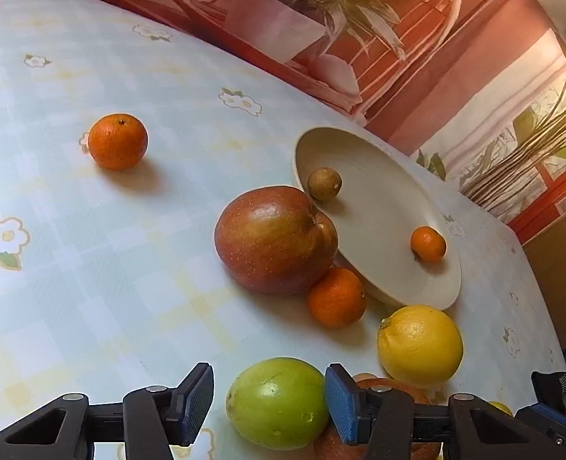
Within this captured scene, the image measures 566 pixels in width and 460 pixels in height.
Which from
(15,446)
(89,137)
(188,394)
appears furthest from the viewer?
(89,137)

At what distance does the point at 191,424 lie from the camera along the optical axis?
95mm

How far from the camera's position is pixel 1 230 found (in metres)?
0.16

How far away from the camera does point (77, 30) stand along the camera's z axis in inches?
11.76

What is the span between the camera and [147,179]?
0.24 m

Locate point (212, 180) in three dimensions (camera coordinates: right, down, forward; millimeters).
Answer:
(-50, -36, 269)

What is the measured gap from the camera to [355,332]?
258mm

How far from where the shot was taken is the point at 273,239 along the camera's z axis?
0.20 m

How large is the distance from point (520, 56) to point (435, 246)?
0.40 metres

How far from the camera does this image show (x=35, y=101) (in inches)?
8.78

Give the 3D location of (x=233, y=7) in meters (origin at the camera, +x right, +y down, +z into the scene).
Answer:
(-0.065, -0.318, 0.472)

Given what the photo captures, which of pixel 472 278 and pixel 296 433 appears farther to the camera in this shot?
pixel 472 278

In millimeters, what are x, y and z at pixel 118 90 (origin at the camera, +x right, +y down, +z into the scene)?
(-130, -117, 275)

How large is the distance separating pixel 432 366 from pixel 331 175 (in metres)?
0.16

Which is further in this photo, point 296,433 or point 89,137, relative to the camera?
point 89,137

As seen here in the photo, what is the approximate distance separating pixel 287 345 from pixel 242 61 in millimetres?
339

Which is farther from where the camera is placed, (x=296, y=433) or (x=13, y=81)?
(x=13, y=81)

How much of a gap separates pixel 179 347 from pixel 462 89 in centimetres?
57.6

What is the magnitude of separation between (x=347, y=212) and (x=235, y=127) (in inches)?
4.74

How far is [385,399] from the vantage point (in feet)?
0.31

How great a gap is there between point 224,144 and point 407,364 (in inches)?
8.39

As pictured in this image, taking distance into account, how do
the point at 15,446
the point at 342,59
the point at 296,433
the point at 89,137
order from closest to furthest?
1. the point at 15,446
2. the point at 296,433
3. the point at 89,137
4. the point at 342,59

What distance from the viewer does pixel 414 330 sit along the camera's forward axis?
22.5 centimetres
